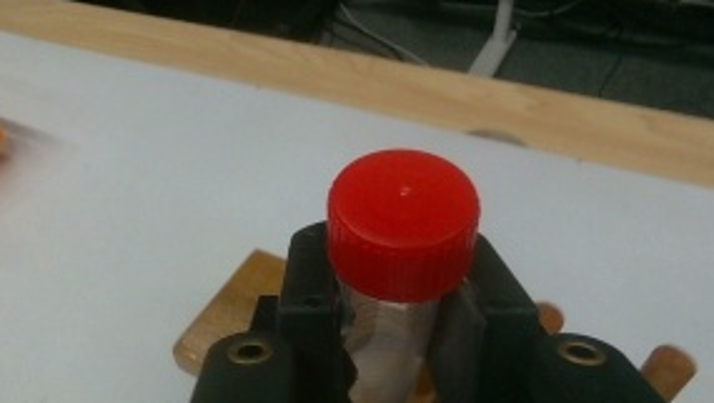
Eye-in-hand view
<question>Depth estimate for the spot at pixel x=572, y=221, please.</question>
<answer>around 10.5in</answer>
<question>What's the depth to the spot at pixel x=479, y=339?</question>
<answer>around 2.8in</answer>
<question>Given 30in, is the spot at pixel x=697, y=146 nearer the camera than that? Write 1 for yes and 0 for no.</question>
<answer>1</answer>
